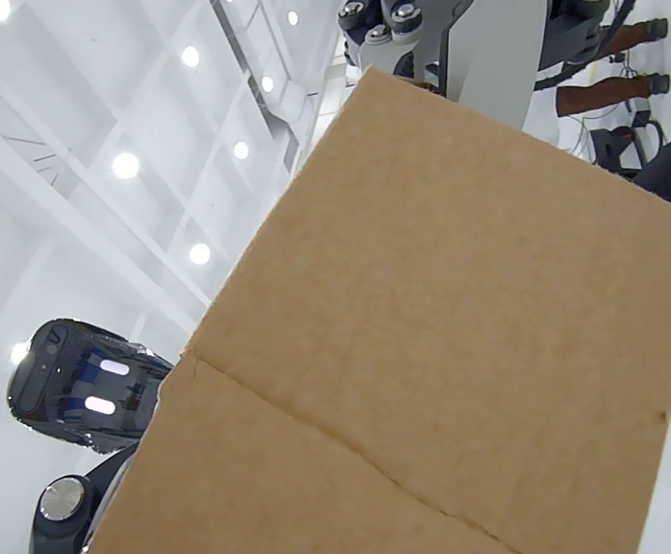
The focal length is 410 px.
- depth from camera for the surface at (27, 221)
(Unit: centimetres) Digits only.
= 382.0
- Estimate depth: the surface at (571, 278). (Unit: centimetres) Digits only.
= 8.3
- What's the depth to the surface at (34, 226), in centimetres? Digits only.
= 387.5
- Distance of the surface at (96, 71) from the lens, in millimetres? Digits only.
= 4351
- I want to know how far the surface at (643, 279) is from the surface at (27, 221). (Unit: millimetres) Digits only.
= 5066
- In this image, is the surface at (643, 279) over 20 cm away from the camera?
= no
